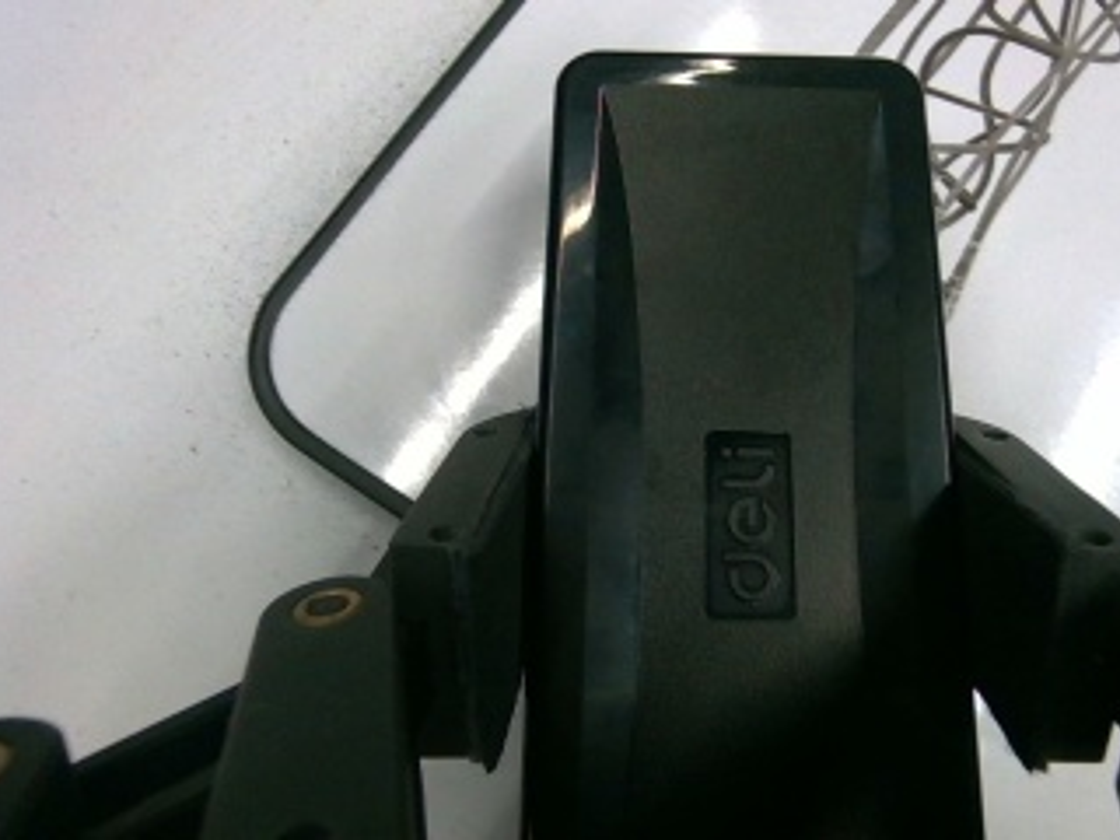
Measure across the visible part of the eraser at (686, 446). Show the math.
Actual span ≈ 4.2 cm
Edges: (544, 446), (946, 446)
Span in the image = 946 - 544 = 402 px
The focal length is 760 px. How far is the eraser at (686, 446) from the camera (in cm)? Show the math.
Distance = focal length × actual span / span in the image = 760 × 4.2 / 402 = 7.9 cm
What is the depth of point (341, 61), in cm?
13.8
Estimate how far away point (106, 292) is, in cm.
12.8
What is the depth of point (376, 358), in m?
0.12
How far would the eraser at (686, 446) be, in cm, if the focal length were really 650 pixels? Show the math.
Distance = focal length × actual span / span in the image = 650 × 4.2 / 402 = 6.8 cm
